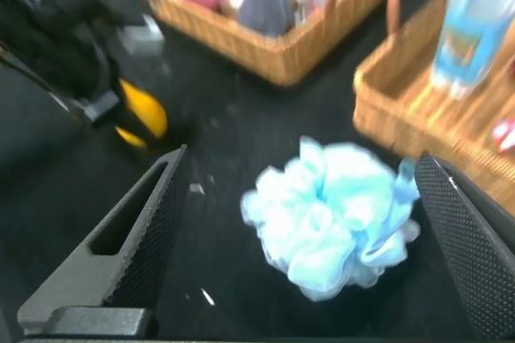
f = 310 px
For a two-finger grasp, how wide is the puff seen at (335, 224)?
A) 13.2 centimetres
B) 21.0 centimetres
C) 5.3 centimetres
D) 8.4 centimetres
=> A
